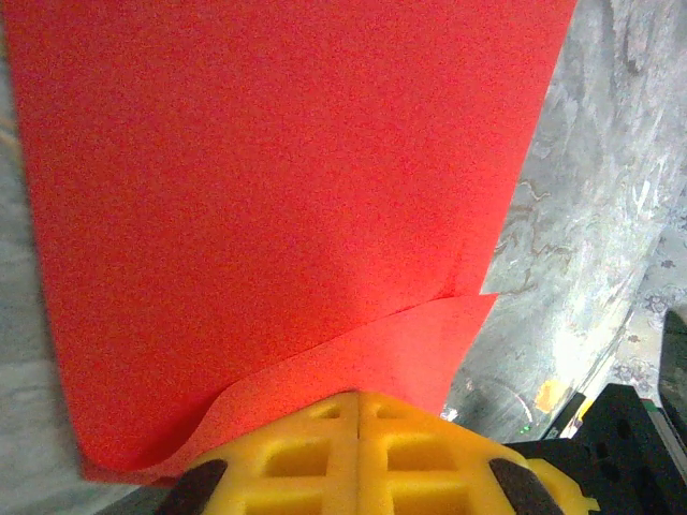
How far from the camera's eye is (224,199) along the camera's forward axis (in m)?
0.052

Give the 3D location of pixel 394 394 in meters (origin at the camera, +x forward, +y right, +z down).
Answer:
(0.105, 0.011, 0.034)

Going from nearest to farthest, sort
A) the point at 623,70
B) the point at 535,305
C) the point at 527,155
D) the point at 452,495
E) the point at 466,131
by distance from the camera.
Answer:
the point at 452,495 → the point at 466,131 → the point at 527,155 → the point at 623,70 → the point at 535,305

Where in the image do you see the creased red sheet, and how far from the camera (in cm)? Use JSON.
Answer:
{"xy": [268, 193], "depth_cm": 5.6}

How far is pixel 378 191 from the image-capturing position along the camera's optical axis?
7.3 cm

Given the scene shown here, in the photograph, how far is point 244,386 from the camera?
66 mm

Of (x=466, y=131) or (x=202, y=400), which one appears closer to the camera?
(x=202, y=400)

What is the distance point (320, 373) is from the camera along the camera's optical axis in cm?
7.9

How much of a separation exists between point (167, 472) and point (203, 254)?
34 millimetres

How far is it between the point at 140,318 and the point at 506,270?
0.115 meters

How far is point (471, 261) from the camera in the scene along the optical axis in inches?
4.39

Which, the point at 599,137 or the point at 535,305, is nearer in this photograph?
the point at 599,137

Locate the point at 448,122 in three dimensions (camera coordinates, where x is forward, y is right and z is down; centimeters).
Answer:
(8.0, 1.9, -2.6)

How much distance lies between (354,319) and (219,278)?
0.110 ft

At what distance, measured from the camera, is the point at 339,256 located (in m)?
0.072

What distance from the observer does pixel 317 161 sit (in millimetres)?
60

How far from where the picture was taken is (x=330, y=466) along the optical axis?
0.062 meters

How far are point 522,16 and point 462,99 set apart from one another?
0.024 m
